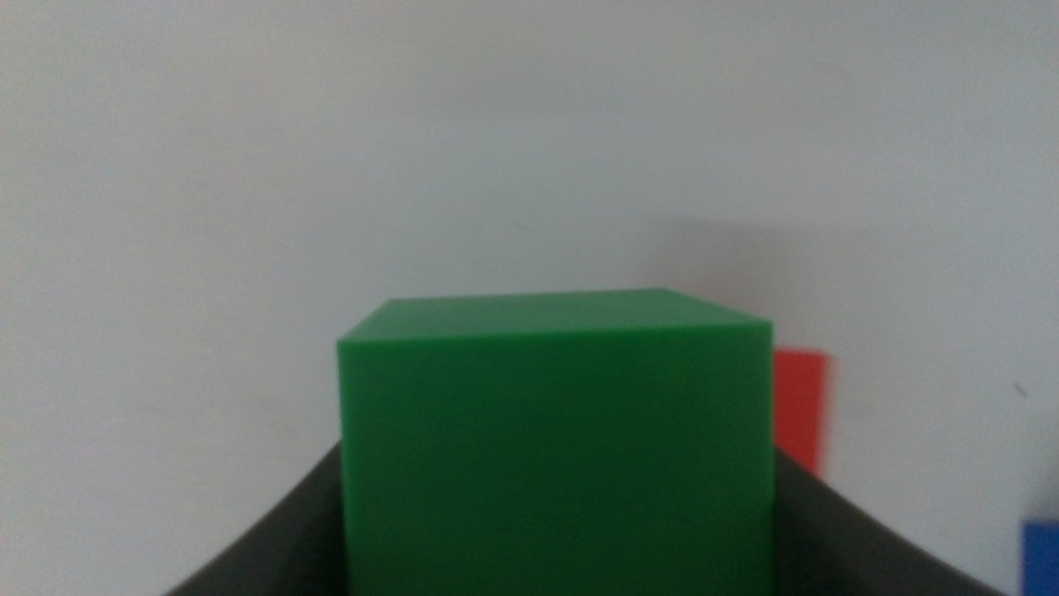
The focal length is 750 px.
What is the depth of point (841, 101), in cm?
30.0
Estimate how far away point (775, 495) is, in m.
0.094
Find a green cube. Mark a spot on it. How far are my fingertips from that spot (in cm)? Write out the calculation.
Where the fingertips would meet: at (561, 481), depth: about 11.9 cm
Green cube: at (555, 437), depth: about 10.4 cm
Forward = object depth - fingertip depth = 10.4 - 11.9 = -1.5 cm
Right of the fingertips: about -0.1 cm
Down from the fingertips: about -1.0 cm
Total distance = sqrt(forward^2 + right^2 + down^2) = sqrt((-1.5)^2 + (-0.1)^2 + (-1.0)^2) = 1.8 cm
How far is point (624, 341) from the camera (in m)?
0.105
